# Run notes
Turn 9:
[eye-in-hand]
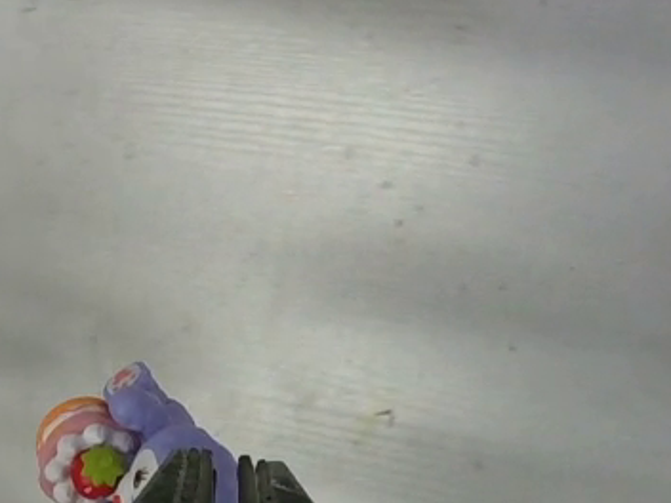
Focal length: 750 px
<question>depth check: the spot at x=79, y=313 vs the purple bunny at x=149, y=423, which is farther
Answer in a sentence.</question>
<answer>From the camera's viewpoint, the farther of the spot at x=79, y=313 and the purple bunny at x=149, y=423 is the spot at x=79, y=313.</answer>
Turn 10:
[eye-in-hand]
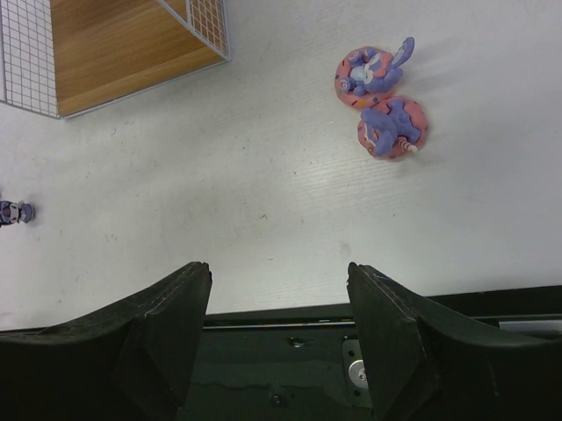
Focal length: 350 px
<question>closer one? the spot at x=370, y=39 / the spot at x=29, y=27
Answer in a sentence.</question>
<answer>Comparing how far the spot at x=370, y=39 and the spot at x=29, y=27 are from the camera, the nearer is the spot at x=370, y=39.</answer>
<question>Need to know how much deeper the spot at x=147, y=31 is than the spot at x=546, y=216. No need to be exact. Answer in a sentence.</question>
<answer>With the spot at x=546, y=216 set to zero depth, the spot at x=147, y=31 sits at 15 centimetres.</answer>
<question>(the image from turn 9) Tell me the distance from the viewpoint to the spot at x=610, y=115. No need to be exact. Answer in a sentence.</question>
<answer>The distance from the camera to the spot at x=610, y=115 is 32 centimetres.</answer>
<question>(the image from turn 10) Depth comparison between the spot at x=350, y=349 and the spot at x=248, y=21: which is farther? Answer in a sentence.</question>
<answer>Comparing the spot at x=248, y=21 and the spot at x=350, y=349, the more distant object is the spot at x=248, y=21.</answer>
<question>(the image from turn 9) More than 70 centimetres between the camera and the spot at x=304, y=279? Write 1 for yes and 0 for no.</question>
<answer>0</answer>
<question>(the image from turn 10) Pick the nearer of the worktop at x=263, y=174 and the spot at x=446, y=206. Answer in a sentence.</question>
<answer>Out of the worktop at x=263, y=174 and the spot at x=446, y=206, closest to the camera is the spot at x=446, y=206.</answer>
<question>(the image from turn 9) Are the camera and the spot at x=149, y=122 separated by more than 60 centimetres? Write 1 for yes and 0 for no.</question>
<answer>0</answer>
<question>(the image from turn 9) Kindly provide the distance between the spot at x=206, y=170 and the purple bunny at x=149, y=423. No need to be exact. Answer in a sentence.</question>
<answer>Between the spot at x=206, y=170 and the purple bunny at x=149, y=423, the distance is 19 centimetres.</answer>
